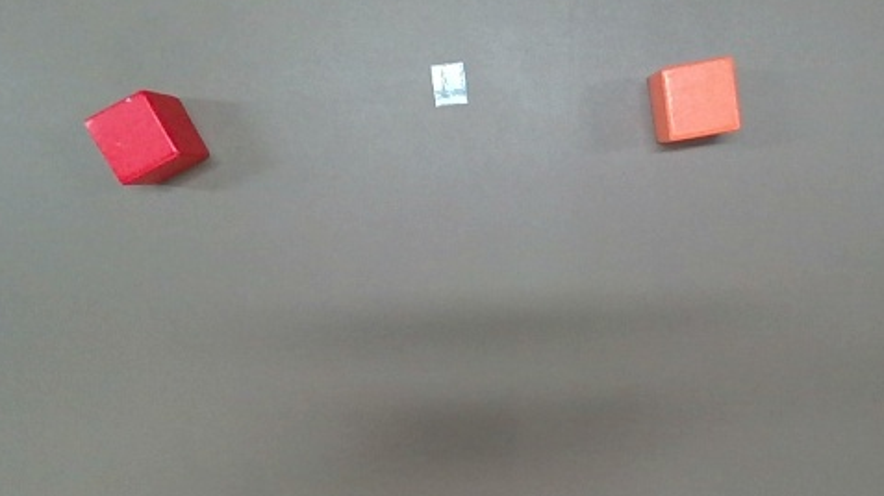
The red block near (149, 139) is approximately 6.3 cm in width.
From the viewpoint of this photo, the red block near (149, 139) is 49.0 cm away.
